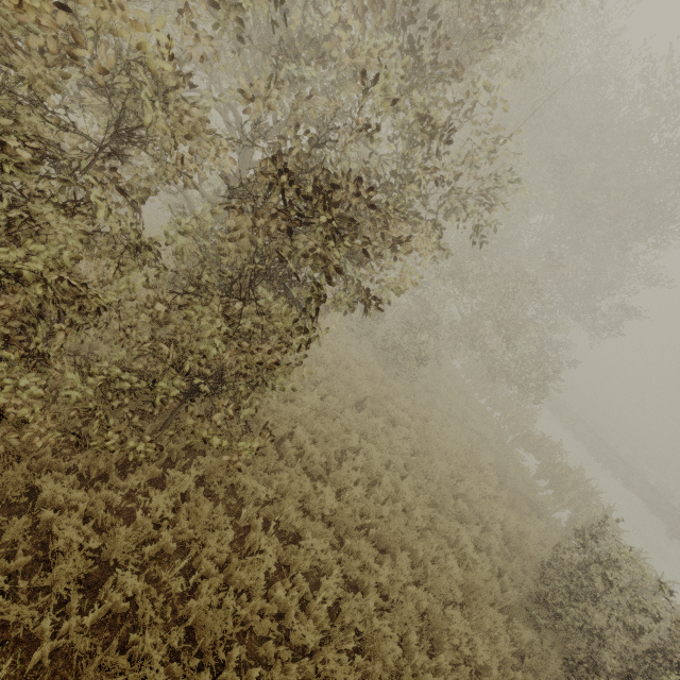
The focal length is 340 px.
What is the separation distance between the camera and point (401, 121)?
452 centimetres

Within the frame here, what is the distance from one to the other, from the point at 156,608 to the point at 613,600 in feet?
29.7

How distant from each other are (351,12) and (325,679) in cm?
892

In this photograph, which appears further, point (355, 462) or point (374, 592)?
point (355, 462)

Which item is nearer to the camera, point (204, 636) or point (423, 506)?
point (204, 636)

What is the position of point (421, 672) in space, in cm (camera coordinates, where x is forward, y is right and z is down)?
(565, 135, 552)

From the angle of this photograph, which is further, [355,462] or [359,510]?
[355,462]

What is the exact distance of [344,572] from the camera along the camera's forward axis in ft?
21.3

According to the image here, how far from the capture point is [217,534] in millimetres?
5359

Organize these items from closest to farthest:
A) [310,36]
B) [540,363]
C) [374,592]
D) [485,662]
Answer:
[310,36], [374,592], [485,662], [540,363]

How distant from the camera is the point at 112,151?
3.29 meters

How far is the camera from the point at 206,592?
4.83 meters

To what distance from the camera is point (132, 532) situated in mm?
4539

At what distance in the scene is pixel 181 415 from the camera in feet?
22.5

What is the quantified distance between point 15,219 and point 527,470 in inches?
714

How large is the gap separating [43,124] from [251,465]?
5.47m

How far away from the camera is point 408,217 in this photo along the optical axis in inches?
214

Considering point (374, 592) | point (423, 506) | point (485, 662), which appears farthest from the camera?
point (423, 506)

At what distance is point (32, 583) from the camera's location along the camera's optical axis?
12.5 ft

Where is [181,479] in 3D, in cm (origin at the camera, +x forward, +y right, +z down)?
(564, -263, 232)

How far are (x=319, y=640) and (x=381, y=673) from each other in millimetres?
1113

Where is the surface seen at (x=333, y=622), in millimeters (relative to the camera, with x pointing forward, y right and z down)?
(5676, -115, 4709)
